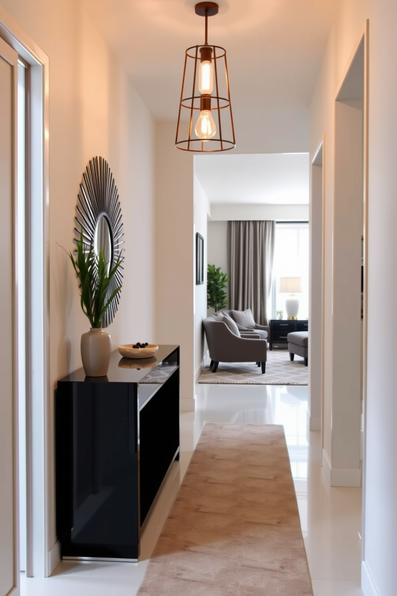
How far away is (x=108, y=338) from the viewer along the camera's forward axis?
8.31ft

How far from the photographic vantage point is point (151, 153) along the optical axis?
487 cm

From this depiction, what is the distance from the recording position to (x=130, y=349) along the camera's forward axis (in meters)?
3.08

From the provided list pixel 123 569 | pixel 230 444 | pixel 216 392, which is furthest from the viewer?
pixel 216 392

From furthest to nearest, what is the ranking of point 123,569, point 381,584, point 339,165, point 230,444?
point 230,444, point 339,165, point 123,569, point 381,584

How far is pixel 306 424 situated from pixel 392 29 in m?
3.59

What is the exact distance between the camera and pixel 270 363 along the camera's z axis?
8.62 meters

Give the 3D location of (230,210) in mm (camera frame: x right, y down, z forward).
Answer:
(619, -1702, 10570)

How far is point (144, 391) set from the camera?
2.49 meters

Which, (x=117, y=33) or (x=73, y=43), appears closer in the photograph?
(x=73, y=43)

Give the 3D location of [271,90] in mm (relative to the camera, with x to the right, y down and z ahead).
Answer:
(559, -1576, 4133)

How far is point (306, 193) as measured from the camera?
909cm

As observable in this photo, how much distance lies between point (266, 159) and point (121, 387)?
4.78 meters

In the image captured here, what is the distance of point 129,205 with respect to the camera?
3926mm

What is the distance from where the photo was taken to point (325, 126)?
139 inches

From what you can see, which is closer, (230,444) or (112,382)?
(112,382)

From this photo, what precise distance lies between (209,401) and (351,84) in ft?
12.2

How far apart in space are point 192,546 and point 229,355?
205 inches

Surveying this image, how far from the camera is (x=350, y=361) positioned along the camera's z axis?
10.5ft

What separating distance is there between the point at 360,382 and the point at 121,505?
1.70m

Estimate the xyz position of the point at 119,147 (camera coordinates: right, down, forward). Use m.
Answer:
(-0.53, -1.01, 3.63)

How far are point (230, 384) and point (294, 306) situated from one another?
12.3 ft

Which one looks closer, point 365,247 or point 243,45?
point 365,247
